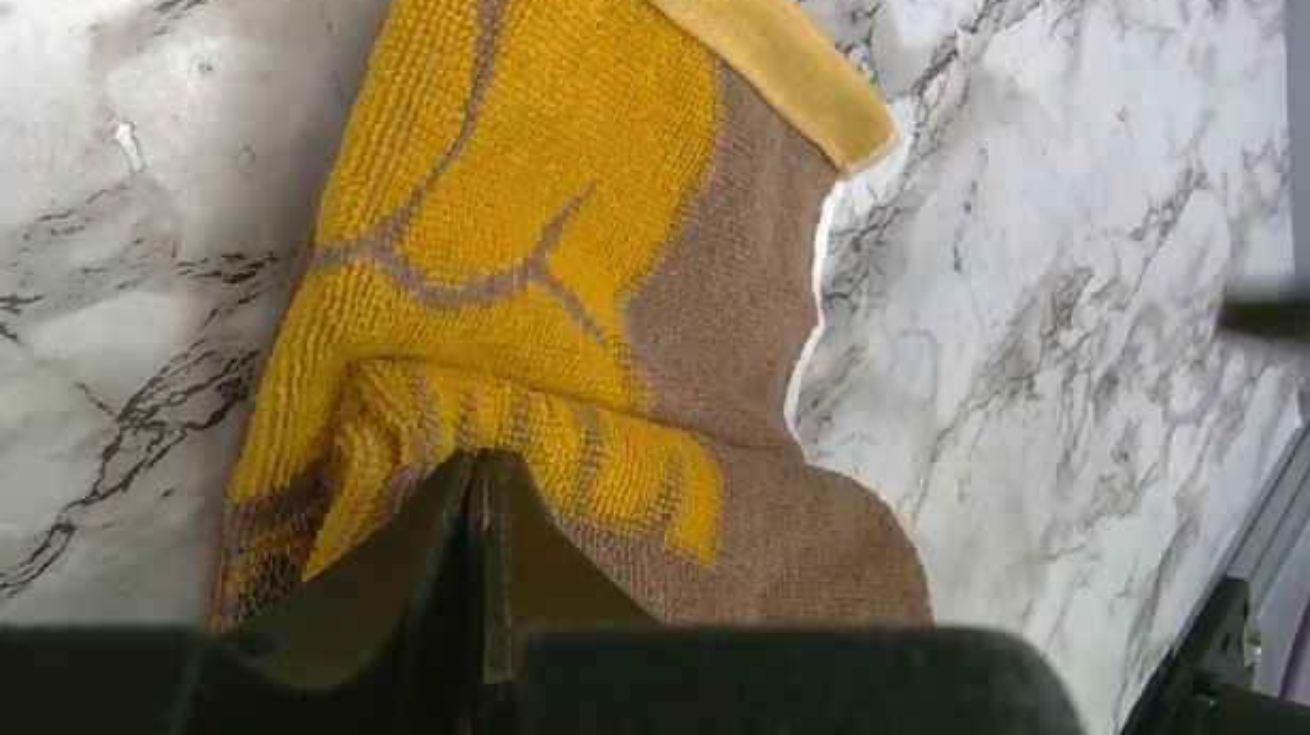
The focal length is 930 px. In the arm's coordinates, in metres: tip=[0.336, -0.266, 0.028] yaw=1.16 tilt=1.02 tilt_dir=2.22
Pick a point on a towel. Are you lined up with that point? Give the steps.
Towel: pixel (614, 120)
Spot straight below the gripper: (413, 456)
Offset right in the image ≈ 0.019 m
Offset up in the image ≈ 0.056 m
Image right, in the arm's axes = (cos(yaw), sin(yaw)) = (cos(1.16), sin(1.16)) = (0.399, 0.917)
Image up, in the arm's axes = (-sin(yaw), cos(yaw)) = (-0.917, 0.399)
Move = offset right · image right + offset up · image up = 0.019 · (0.399, 0.917) + 0.056 · (-0.917, 0.399) = (-0.044, 0.040) m
New position = tip + move = (0.336, -0.266) + (-0.044, 0.040) = (0.292, -0.226) m
Length of the move = √((-0.044)² + 0.040²) = 0.059 m
Lined up (within 0.02 m)? 0.059 ≥ 0.02, so no
